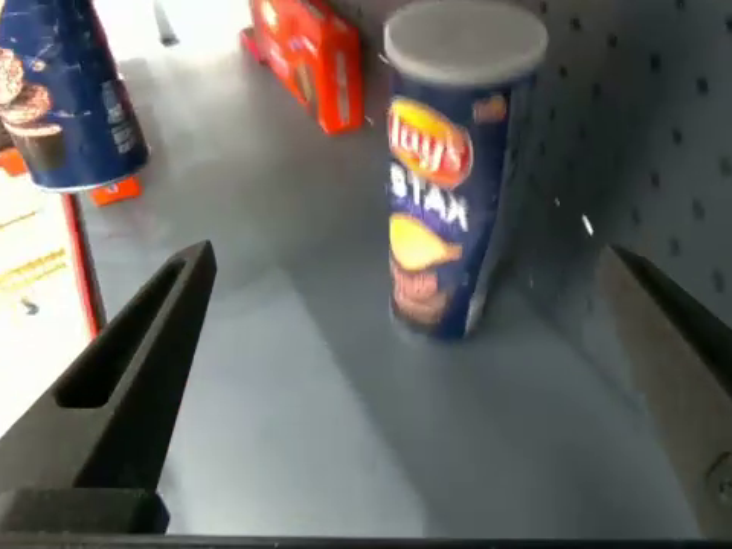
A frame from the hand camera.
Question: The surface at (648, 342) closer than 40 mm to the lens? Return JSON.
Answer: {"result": false}

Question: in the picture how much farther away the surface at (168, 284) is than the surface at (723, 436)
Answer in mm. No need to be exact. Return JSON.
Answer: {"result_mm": 26}

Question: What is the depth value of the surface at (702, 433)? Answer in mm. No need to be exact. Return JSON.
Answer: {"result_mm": 84}

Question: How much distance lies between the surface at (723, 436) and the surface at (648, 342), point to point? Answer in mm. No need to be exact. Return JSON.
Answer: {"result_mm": 25}

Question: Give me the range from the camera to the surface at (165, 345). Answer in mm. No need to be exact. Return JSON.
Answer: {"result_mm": 93}

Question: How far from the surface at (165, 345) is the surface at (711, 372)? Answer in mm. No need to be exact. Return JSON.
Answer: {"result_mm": 95}

